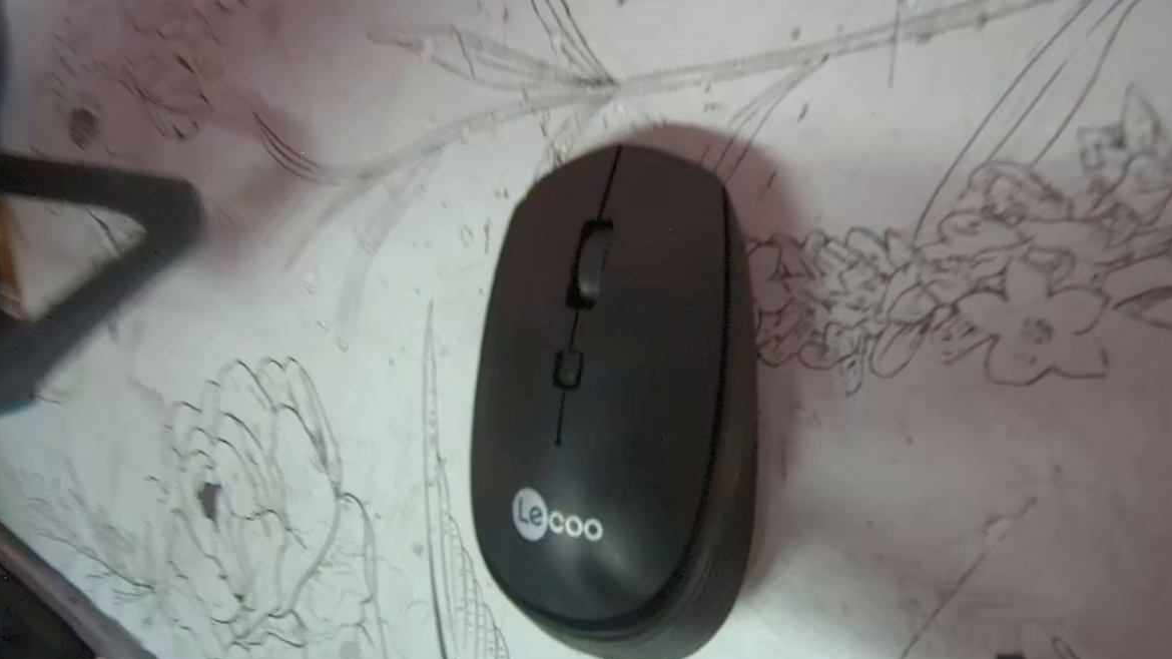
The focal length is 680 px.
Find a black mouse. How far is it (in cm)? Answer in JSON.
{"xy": [612, 442], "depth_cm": 12.2}
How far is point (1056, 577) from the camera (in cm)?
11.3
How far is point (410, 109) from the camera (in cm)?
18.1
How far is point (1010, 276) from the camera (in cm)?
11.4
